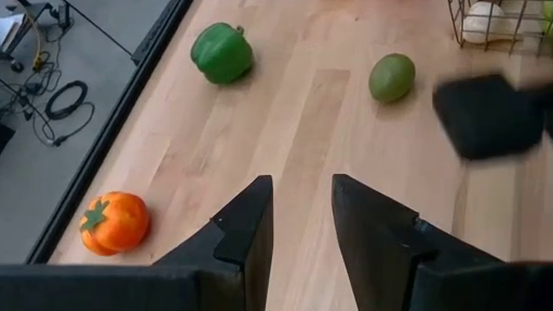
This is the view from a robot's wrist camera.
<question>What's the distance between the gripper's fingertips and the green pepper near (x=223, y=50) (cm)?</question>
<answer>40.6 centimetres, roughly.</answer>
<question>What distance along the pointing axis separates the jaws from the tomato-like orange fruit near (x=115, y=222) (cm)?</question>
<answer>That'd be 25.4 centimetres.</answer>
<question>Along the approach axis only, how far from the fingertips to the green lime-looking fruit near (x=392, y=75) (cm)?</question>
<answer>The green lime-looking fruit near (x=392, y=75) is 29.8 centimetres ahead.</answer>
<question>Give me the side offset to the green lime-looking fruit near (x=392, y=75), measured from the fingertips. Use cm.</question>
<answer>From here, 13.0 centimetres right.</answer>
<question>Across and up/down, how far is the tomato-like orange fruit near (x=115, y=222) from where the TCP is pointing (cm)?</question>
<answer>Slide 19.1 centimetres left and 18.4 centimetres down.</answer>
